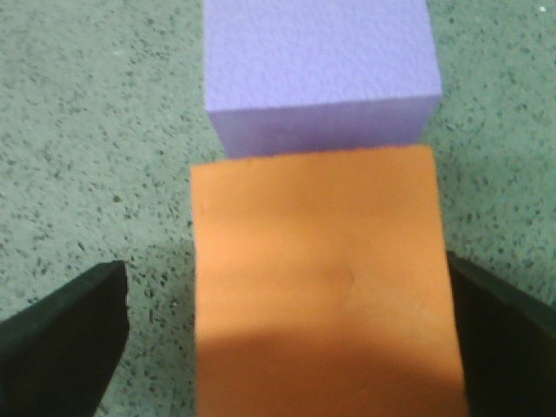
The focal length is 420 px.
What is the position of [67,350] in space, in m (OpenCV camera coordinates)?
(-0.037, 0.028, 0.075)

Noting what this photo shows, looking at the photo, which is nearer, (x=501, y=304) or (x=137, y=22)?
(x=501, y=304)

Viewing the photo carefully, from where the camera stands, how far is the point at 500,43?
0.580ft

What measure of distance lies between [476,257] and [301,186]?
0.084 metres

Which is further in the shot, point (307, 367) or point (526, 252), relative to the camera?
point (526, 252)

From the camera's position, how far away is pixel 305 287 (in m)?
0.095

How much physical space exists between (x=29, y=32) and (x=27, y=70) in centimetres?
2.1

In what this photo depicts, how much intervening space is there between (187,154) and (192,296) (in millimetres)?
56

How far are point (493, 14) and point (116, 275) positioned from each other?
0.588 feet

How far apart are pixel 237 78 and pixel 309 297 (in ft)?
0.192

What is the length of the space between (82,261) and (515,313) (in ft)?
0.473

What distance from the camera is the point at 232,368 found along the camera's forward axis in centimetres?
9.1

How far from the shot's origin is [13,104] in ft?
0.607

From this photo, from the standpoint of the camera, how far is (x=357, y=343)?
9.0 centimetres

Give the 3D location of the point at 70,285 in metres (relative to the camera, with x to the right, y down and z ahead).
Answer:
(-0.041, 0.019, 0.084)

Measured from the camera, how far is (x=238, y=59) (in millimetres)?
114

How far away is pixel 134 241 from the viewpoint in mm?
162

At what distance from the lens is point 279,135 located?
0.405 feet

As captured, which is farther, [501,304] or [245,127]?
[245,127]

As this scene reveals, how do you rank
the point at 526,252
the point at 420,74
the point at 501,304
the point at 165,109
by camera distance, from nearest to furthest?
the point at 501,304 → the point at 420,74 → the point at 526,252 → the point at 165,109

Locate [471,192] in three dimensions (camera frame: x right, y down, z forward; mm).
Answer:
(71, 1, 159)

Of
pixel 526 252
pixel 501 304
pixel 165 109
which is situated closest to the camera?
pixel 501 304

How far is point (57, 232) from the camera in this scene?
16.6cm
